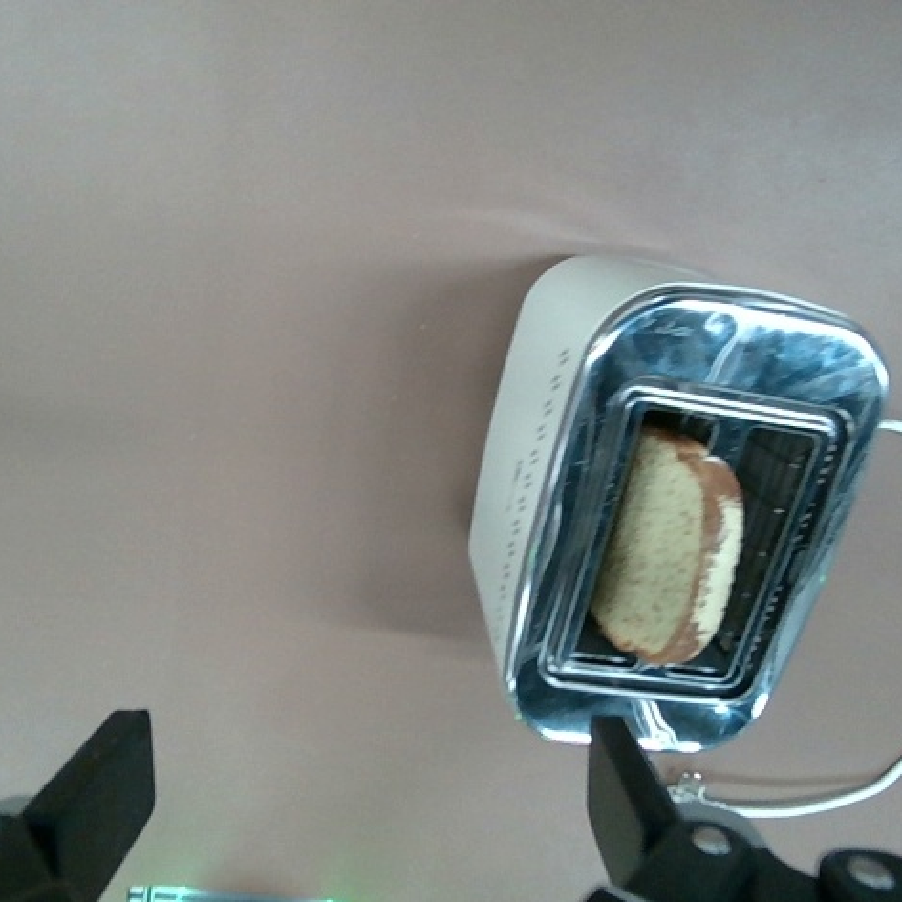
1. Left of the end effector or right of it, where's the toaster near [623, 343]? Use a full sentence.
The lateral correction needed for the toaster near [623, 343] is to the right.
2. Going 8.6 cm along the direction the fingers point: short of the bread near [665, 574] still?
Yep.
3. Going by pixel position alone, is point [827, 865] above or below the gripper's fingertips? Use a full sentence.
Point [827, 865] appears below the gripper's fingertips in the camera image.
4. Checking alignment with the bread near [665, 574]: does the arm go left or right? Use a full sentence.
To reach the bread near [665, 574], the hand has to go right.
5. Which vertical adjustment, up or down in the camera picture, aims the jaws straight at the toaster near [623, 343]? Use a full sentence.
As shown by the wrist cam, the gripper reaches the toaster near [623, 343] in aim by moving up.
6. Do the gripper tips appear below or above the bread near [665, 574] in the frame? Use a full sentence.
The gripper tips appear below the bread near [665, 574] in the frame.
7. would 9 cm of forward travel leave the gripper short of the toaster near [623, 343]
Yep.
